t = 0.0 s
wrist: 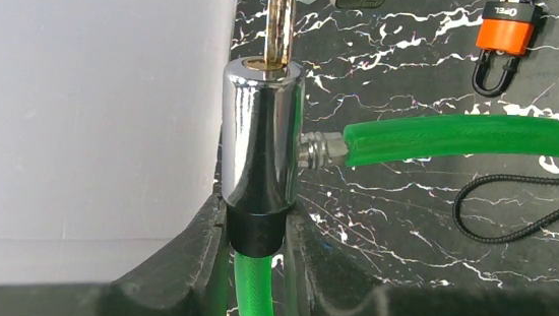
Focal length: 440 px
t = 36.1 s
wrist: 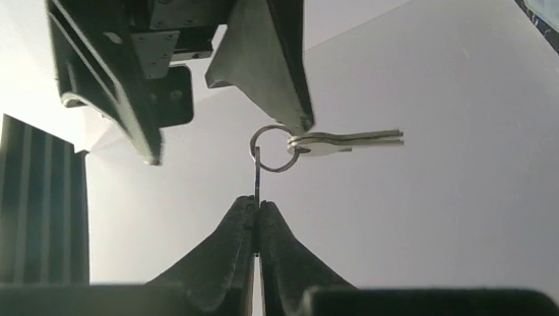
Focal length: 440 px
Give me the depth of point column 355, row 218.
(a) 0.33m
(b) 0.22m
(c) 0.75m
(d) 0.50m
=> (c) 0.75m
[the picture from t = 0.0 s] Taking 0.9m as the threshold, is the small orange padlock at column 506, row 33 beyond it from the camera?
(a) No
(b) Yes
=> (a) No
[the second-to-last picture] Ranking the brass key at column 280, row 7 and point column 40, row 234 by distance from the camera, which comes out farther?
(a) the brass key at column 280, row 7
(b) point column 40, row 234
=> (b) point column 40, row 234
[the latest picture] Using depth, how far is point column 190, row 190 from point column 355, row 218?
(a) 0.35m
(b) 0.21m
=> (a) 0.35m
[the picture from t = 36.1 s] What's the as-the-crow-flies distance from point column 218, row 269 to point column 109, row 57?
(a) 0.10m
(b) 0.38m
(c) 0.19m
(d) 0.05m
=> (a) 0.10m
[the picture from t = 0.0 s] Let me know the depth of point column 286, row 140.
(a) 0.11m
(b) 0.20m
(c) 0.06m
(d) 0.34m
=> (a) 0.11m
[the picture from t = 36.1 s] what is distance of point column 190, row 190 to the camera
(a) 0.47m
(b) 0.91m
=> (b) 0.91m
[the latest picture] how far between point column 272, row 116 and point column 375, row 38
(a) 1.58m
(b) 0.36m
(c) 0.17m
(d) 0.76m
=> (d) 0.76m
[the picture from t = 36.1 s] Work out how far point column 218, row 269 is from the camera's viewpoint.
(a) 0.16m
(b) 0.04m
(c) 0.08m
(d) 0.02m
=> (c) 0.08m
